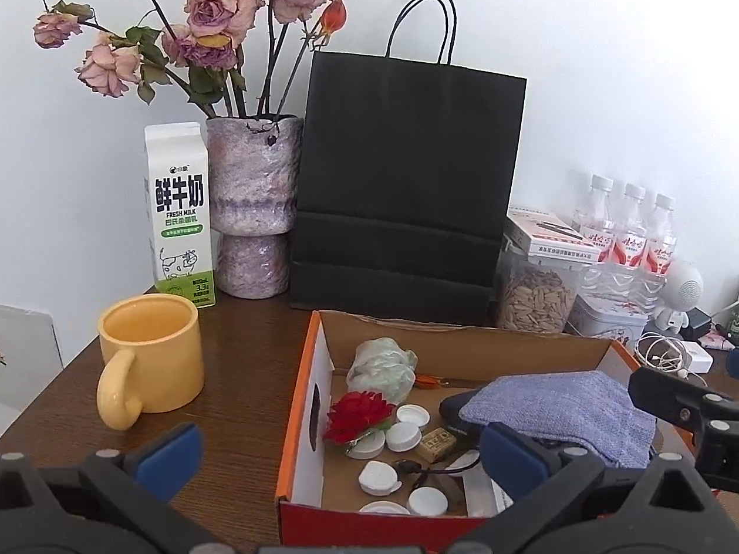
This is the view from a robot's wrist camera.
Prompt: Need to know how long the red fabric flower at pixel [355, 412] is before moving on. (Unit: inches)
Response: 2.0 inches

Prompt: Need the closer of the small white cap at pixel [404, 436] and the orange-red cardboard box at pixel [483, 357] to the camera.
Response: the small white cap

Prompt: How much jaw opening does the red fabric flower at pixel [355, 412] require, in inches?
Response: 1.3 inches

Prompt: How far does the camera sit from the red fabric flower at pixel [355, 412], in inches?
Response: 12.9 inches

Prompt: camera to the yellow mug at pixel [140, 351] distance pls
(Unit: inches)
Response: 13.0 inches

Prompt: Estimate the distance from the camera to the white bottle cap at pixel [427, 502]. (Unit: inches)
Response: 11.5 inches

